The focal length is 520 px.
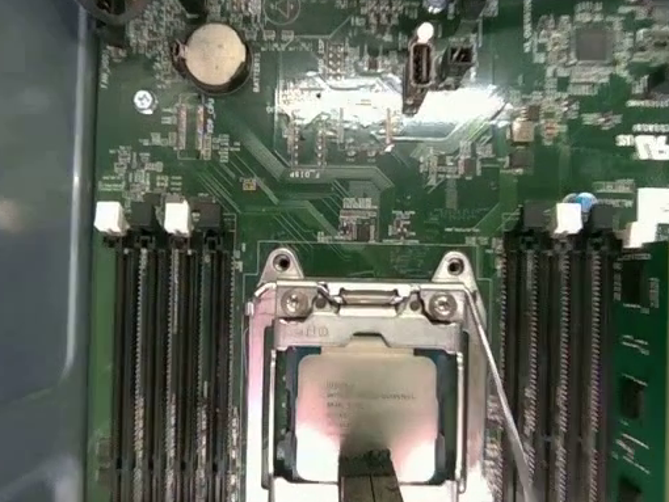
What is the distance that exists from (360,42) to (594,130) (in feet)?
0.269

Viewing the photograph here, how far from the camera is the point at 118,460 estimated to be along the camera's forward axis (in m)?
0.164

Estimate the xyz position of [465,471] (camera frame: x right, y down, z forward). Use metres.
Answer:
(0.042, 0.070, 0.163)

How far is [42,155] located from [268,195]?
66mm

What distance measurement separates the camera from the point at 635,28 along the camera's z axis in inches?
6.74

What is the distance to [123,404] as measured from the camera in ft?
0.541

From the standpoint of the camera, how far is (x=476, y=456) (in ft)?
0.535

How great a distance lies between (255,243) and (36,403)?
7.8cm

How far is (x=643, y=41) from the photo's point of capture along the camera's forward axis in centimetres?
17.1

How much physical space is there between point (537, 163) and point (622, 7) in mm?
59

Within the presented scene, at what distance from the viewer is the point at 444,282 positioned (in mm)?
166

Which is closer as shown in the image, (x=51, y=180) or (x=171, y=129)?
(x=51, y=180)

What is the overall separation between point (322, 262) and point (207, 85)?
6.7cm

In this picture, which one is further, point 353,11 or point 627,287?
point 353,11

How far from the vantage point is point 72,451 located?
0.162m

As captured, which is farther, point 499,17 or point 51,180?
point 499,17

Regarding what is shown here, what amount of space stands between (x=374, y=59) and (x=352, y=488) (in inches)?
5.13

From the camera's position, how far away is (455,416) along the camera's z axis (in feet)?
0.530

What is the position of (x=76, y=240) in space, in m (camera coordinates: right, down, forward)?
(-0.081, -0.003, 0.163)

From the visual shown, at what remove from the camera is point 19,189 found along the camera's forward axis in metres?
0.136

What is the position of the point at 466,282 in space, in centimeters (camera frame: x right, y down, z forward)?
(4.2, 1.0, 16.6)
